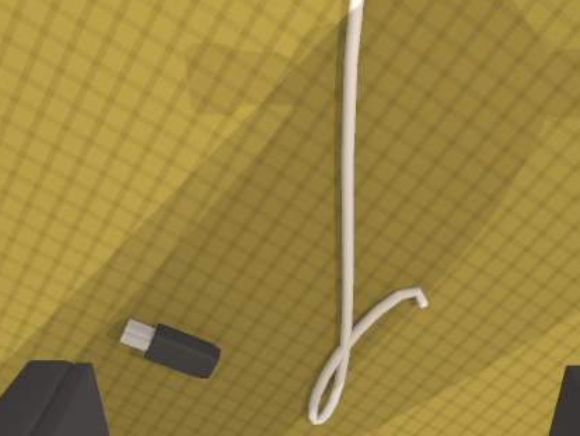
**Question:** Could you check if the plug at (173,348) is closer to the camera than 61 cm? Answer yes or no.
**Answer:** Yes

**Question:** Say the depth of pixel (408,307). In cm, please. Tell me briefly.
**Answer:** Approximately 33.3 cm.

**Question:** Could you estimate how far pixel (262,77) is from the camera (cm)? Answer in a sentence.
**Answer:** It's 28.0 cm away.

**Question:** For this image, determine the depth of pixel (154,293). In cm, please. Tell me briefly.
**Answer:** Around 33.6 cm.

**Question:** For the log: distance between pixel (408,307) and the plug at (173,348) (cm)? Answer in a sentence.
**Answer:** That's roughly 12.9 cm.

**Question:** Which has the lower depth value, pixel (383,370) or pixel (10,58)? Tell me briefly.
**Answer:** Closer: pixel (10,58)

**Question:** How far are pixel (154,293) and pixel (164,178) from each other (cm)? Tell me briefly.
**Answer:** Straight line: 6.8 cm.

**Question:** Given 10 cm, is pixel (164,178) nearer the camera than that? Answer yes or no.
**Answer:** No

